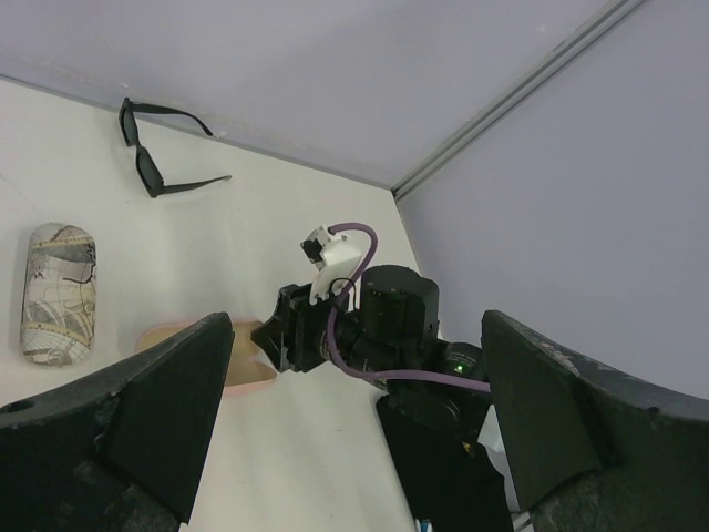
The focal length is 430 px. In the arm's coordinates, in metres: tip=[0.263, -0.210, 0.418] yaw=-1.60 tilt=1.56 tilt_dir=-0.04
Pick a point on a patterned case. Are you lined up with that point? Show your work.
Patterned case: at (60, 279)
Spot straight below the gripper: (78, 501)
Error right in the image ≈ -0.093 m
Error up in the image ≈ 0.184 m
Image right, in the arm's axes = (cos(yaw), sin(yaw)) = (cos(-1.60), sin(-1.60)) = (-0.029, -1.000)
Image up, in the arm's axes = (-sin(yaw), cos(yaw)) = (1.000, -0.029)
Move = error right × image right + error up × image up = -0.093 × (-0.029, -1.000) + 0.184 × (1.000, -0.029) = (0.187, 0.088) m
Goal = tip + move = (0.263, -0.210) + (0.187, 0.088) = (0.450, -0.122) m
Length of the move = √(0.187² + 0.088²) = 0.207 m
Lined up (within 0.02 m)? 0.207 ≥ 0.02, so no
